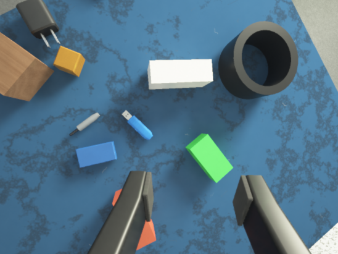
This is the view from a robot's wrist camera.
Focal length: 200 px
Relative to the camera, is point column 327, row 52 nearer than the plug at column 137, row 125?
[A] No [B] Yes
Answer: [A] No
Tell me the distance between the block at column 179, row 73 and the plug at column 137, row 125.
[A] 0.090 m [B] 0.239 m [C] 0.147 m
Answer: [A] 0.090 m
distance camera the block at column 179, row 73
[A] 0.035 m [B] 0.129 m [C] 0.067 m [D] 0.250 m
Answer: [D] 0.250 m
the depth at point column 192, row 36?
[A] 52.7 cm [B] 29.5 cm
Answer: [B] 29.5 cm
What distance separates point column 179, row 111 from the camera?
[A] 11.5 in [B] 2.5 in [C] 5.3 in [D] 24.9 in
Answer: [A] 11.5 in
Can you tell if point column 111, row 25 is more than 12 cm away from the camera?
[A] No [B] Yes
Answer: [B] Yes
